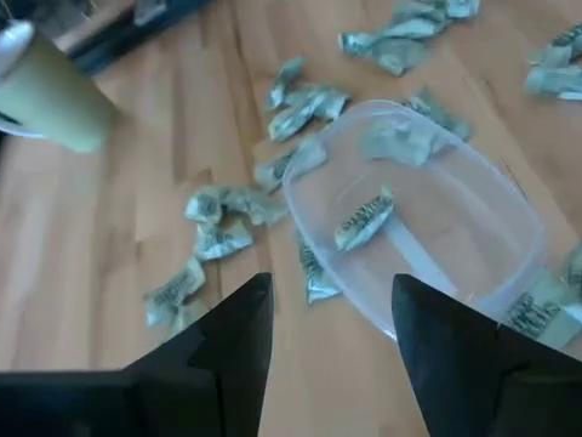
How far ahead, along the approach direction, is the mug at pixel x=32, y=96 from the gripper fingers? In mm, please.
309 mm.
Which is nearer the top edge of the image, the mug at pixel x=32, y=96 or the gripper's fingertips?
The mug at pixel x=32, y=96.
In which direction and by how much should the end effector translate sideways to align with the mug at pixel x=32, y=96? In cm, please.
28 cm to the left.
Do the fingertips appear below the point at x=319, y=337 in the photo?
No.
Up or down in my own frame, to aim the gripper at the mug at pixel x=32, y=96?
Up.
